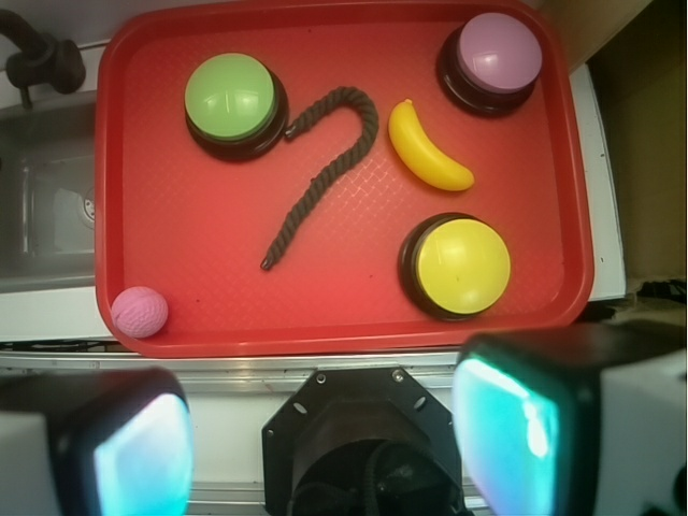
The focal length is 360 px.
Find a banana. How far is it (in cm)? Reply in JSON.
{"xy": [426, 147], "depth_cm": 28.3}
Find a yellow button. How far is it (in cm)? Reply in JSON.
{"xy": [460, 266], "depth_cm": 27.2}
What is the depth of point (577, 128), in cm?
31.0
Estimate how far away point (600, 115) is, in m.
0.312
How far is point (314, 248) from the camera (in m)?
0.303
